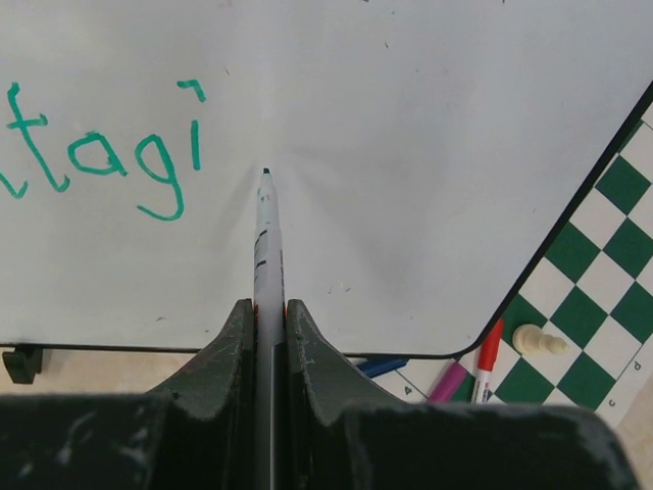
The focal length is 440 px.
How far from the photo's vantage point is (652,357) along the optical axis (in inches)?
14.92

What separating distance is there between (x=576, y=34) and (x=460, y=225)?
9.8cm

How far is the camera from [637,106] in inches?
7.79

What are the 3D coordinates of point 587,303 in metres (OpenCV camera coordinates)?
(0.209, 0.047, 0.373)

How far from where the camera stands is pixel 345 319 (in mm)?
291

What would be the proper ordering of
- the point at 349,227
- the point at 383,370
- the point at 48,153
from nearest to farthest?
the point at 48,153 → the point at 349,227 → the point at 383,370

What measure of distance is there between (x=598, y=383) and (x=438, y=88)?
307 mm

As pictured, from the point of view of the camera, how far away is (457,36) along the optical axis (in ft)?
0.556

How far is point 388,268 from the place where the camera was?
0.259 meters

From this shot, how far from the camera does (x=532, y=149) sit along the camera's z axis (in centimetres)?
20.8

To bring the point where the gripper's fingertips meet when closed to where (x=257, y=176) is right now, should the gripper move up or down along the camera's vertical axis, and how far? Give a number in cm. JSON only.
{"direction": "up", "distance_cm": 5.4}

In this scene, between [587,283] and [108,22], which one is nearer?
[108,22]

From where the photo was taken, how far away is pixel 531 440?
3.3 centimetres

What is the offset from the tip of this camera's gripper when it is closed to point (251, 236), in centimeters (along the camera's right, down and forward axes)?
(-2.3, -2.6, 8.4)

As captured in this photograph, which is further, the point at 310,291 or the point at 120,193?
the point at 310,291

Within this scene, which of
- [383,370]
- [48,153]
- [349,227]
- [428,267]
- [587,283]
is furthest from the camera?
[587,283]

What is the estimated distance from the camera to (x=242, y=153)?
196 mm

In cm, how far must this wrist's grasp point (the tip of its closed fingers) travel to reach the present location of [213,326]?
15.2

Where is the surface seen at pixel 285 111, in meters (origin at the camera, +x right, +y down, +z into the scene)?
(-0.018, -0.055, 0.183)

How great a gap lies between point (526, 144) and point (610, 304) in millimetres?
239

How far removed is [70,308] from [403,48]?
0.787ft

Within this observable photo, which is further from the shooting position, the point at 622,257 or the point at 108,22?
the point at 622,257

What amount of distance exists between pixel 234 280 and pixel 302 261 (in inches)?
1.68

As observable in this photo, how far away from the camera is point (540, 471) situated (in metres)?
0.032

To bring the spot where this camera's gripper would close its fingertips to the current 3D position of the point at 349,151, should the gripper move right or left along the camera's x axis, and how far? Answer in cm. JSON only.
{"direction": "right", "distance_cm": 2.7}

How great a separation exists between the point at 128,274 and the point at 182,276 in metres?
0.031

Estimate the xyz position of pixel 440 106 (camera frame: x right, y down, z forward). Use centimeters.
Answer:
(4.7, -5.8, 18.9)
